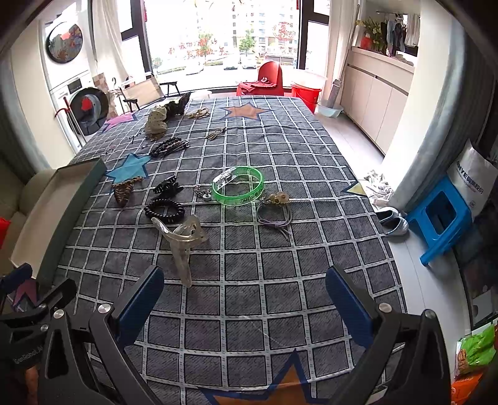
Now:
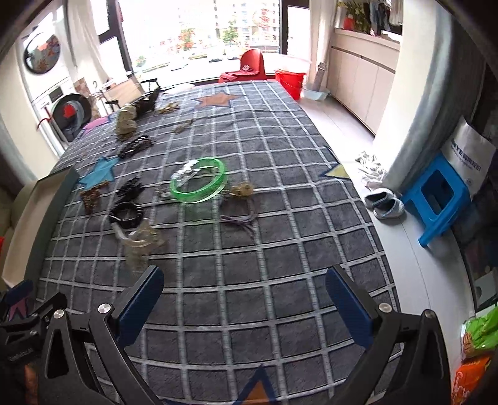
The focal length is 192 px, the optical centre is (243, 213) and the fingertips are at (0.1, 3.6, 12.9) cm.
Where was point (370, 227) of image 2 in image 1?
[383, 238]
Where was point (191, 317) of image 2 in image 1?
[233, 307]
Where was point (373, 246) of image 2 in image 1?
[385, 253]
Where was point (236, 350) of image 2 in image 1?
[273, 337]
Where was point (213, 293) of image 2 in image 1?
[254, 285]
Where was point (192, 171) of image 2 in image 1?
[230, 177]
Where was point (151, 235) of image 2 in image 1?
[198, 232]
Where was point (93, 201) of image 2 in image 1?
[128, 195]
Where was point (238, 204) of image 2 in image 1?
[274, 211]
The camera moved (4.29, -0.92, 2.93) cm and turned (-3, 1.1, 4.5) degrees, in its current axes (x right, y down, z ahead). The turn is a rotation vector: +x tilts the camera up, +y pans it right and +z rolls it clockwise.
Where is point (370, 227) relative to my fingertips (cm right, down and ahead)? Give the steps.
In image 1: (383, 238)
Lens distortion: significant, but it mostly cancels in the depth
Corrected for the turn = (383, 238) rotated by (3, -1.1, -4.5) degrees = (378, 217)
Parallax in y = 217 - 227 = -10 px
Pixels from centre = 217 - 213 = 4 px
Depth = (focal length · move down - pixels from centre · move ahead) / parallax = (192 · (-0.92) - 4 · 2.93) / (-10) = (-176.64 - 11.72) / (-10) = -188.36 / (-10) = 18.8 cm
Right of the camera ≈ 14.8 cm
Down from the camera ≈ 1.7 cm
Offset = (right, down, depth) - fingertips = (14.8, 1.7, 18.8) - (0.1, 3.6, 12.9) = (14.7, -1.9, 5.9) cm
Is that point where the fingertips would close? no
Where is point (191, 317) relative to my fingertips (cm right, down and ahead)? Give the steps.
In image 1: (233, 307)
Lens distortion: too large to triangulate
Depth ≈ 15.8 cm
Right of the camera ≈ -4.9 cm
Down from the camera ≈ 9.9 cm
Offset = (right, down, depth) - fingertips = (-4.9, 9.9, 15.8) - (0.1, 3.6, 12.9) = (-5.0, 6.3, 2.9) cm
Is that point where the fingertips would close? no
